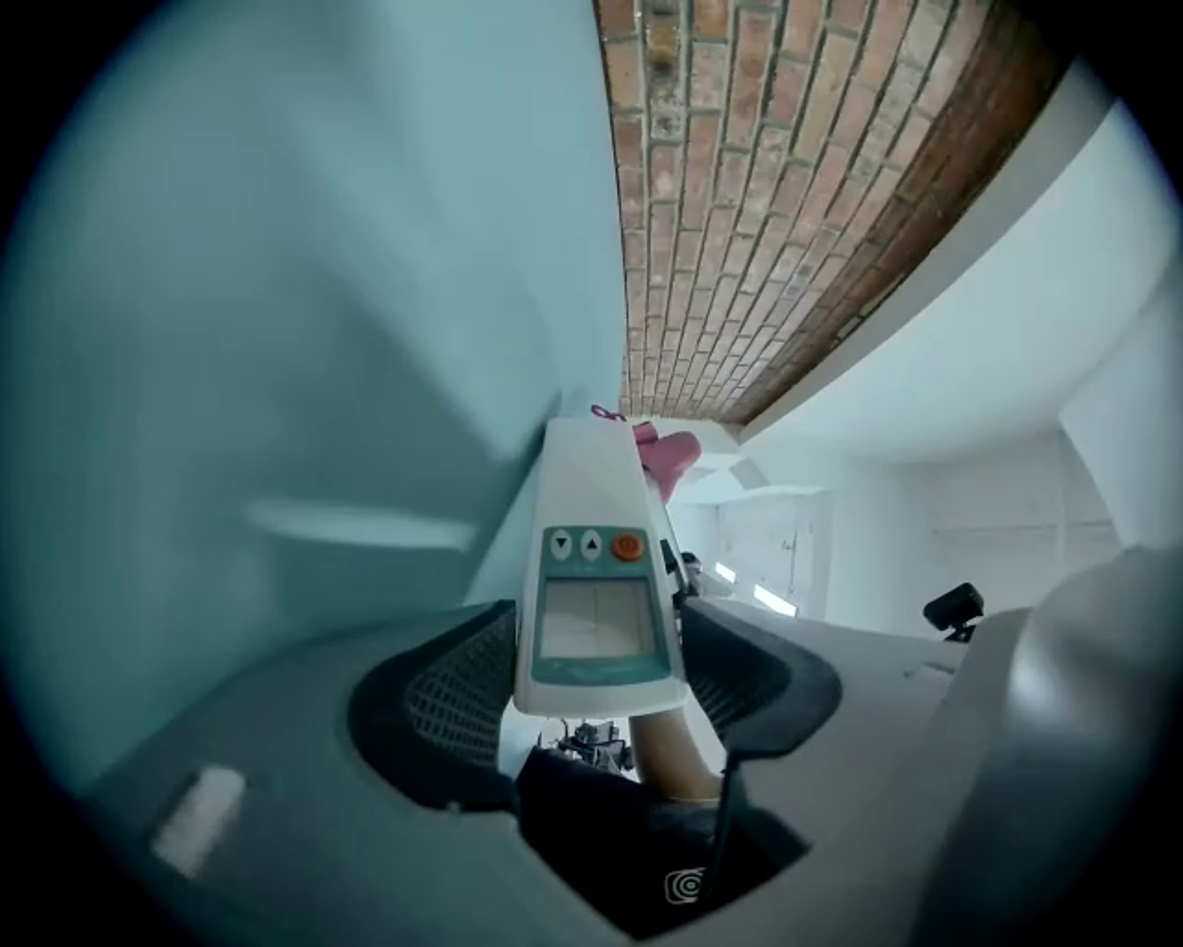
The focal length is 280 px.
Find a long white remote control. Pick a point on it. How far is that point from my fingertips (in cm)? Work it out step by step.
Where the fingertips would meet: at (616, 595), depth ≈ 11.0 cm
Long white remote control: at (596, 576), depth ≈ 9.1 cm
Ahead = object depth − fingertip depth = 9.1 − 11.0 = -1.9 cm
Right of the fingertips ≈ -0.8 cm
Down from the fingertips ≈ -1.6 cm
Straight-line distance = √(ahead² + right² + down²) = √((-1.9)² + (-0.8)² + (-1.6)²) = 2.6 cm
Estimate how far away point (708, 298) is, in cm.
64.0
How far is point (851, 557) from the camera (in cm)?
145.9
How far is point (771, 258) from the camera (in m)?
0.471
